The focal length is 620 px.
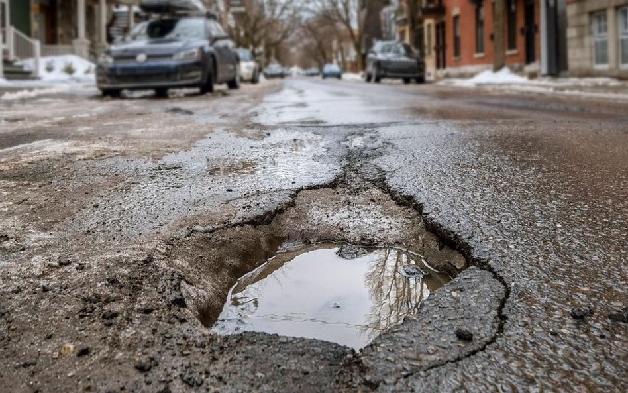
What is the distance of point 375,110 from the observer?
27.2 feet

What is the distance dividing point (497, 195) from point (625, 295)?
129cm

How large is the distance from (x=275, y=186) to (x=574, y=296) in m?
1.91

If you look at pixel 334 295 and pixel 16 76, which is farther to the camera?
pixel 16 76

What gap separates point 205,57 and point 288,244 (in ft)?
32.4

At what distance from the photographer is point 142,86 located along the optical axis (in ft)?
38.4

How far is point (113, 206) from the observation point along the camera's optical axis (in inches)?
120

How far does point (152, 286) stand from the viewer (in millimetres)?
2061

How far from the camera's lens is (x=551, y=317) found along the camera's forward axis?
180cm

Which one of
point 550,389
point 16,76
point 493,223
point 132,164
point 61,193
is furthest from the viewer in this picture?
point 16,76

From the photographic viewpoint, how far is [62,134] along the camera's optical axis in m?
5.73

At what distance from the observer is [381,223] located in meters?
2.97

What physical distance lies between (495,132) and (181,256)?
13.1ft

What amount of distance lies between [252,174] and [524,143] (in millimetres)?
2329

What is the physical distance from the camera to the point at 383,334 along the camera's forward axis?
1.75 meters

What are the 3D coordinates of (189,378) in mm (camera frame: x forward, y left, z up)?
(1534, 309, -452)

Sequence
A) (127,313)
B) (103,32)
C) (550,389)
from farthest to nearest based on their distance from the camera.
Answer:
(103,32) > (127,313) > (550,389)

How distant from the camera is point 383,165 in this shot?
13.3 feet

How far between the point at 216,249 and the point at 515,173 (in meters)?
2.01

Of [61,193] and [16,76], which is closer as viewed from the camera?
[61,193]

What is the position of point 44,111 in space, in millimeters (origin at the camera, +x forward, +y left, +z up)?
(8828, 3865, 1214)

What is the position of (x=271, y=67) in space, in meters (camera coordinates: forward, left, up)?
(56.91, 3.88, 11.92)

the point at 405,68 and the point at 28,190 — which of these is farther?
the point at 405,68
